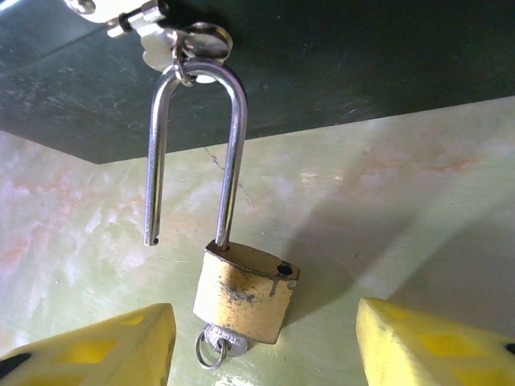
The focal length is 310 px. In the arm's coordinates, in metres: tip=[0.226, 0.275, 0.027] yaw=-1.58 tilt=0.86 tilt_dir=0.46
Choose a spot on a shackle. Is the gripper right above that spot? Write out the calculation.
Shackle: pixel (234, 153)
Where the gripper would land: (265, 316)
Error right in the picture ≈ 0.005 m (measured in the arm's xy plane; from this camera angle, the point appears left of the landing spot)
Error up in the picture ≈ 0.043 m
Picture right, in the arm's axes = (cos(yaw), sin(yaw)) = (cos(-1.58), sin(-1.58)) = (-0.009, -1.000)
Picture up, in the arm's axes = (-sin(yaw), cos(yaw)) = (1.000, -0.009)
Move = error right × picture right + error up × picture up = 0.005 × (-0.009, -1.000) + 0.043 × (1.000, -0.009) = (0.043, -0.005) m
Target = tip + move = (0.226, 0.275) + (0.043, -0.005) = (0.269, 0.270) m
Length of the move = √(0.043² + (-0.005)²) = 0.043 m
Lined up (within 0.02 m)? 0.043 ≥ 0.02, so no
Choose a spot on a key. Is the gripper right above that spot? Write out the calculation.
Key: pixel (224, 340)
Where the gripper would land: (265, 316)
Error right in the picture ≈ -0.022 m
Error up in the picture ≈ -0.009 m
Picture right, in the arm's axes = (cos(yaw), sin(yaw)) = (cos(-1.58), sin(-1.58)) = (-0.009, -1.000)
Picture up, in the arm's axes = (-sin(yaw), cos(yaw)) = (1.000, -0.009)
Move = error right × picture right + error up × picture up = -0.022 × (-0.009, -1.000) + (-0.009) × (1.000, -0.009) = (-0.009, 0.022) m
Target = tip + move = (0.226, 0.275) + (-0.009, 0.022) = (0.217, 0.297) m
Length of the move = √((-0.009)² + 0.022²) = 0.024 m
Lined up (within 0.02 m)? 0.024 ≥ 0.02, so no
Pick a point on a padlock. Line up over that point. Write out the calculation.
Padlock: pixel (245, 293)
Where the gripper would land: (265, 316)
Error right in the picture ≈ -0.002 m
Error up in the picture ≈ 0.007 m
Picture right, in the arm's axes = (cos(yaw), sin(yaw)) = (cos(-1.58), sin(-1.58)) = (-0.009, -1.000)
Picture up, in the arm's axes = (-sin(yaw), cos(yaw)) = (1.000, -0.009)
Move = error right × picture right + error up × picture up = -0.002 × (-0.009, -1.000) + 0.007 × (1.000, -0.009) = (0.007, 0.002) m
Target = tip + move = (0.226, 0.275) + (0.007, 0.002) = (0.233, 0.277) m
Length of the move = √(0.007² + 0.002²) = 0.007 m
Already lined up (within 0.02 m)? 0.007 < 0.02, so yes
